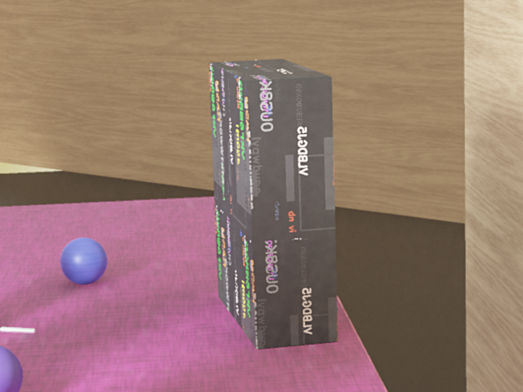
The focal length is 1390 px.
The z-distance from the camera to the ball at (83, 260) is 45 in.
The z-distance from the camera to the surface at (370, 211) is 176 in.
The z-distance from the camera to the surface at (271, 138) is 37 in.
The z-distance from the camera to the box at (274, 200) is 38 in.
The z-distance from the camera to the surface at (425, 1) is 165 in.
